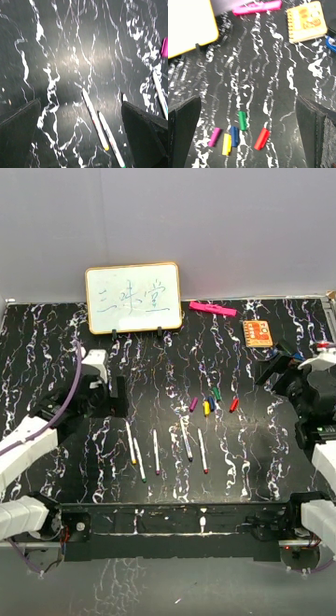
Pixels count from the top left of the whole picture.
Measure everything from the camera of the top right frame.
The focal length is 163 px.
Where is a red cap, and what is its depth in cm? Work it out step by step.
Location: (261, 138)
Opposite edges: (257, 150), (267, 129)
Apparent size = √((267 − 257)² + (150 − 129)²) = 23 px
Real size ≈ 4.1 cm
Distance from the camera = focal length × real size / apparent size = 163 × 4.1 / 23 = 29.1 cm
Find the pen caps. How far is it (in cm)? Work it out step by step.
Location: (234, 136)
Opposite edges: (234, 126), (234, 147)
Apparent size = 147 − 126 = 21 px
Real size ≈ 4.0 cm
Distance from the camera = focal length × real size / apparent size = 163 × 4.0 / 21 = 31.0 cm
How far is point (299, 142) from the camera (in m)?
0.282
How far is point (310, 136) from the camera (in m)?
0.112
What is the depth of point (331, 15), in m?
0.364
